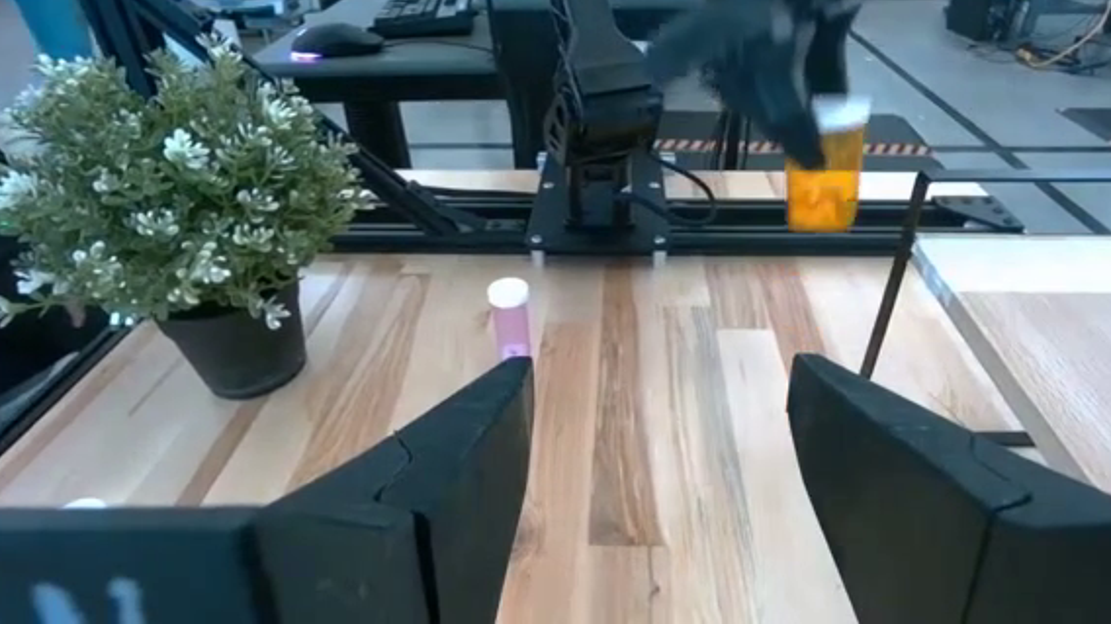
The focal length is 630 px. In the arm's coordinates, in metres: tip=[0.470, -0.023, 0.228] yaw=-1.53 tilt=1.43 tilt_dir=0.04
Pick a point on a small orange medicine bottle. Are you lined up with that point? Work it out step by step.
Small orange medicine bottle: at (826, 184)
Spot straight below the gripper: below the image
Offset right in the image ≈ 0.115 m
Offset up in the image ≈ 0.254 m
Image right, in the arm's axes = (cos(yaw), sin(yaw)) = (cos(-1.53), sin(-1.53)) = (0.041, -0.999)
Image up, in the arm's axes = (-sin(yaw), cos(yaw)) = (0.999, 0.041)
Move = offset right · image right + offset up · image up = 0.115 · (0.041, -0.999) + 0.254 · (0.999, 0.041) = (0.258, -0.104) m
New position = tip + move = (0.470, -0.023) + (0.258, -0.104) = (0.728, -0.127) m
Distance to move = √(0.258² + (-0.104)²) = 0.278 m
Lined up (within 0.02 m)? 0.278 ≥ 0.02, so no
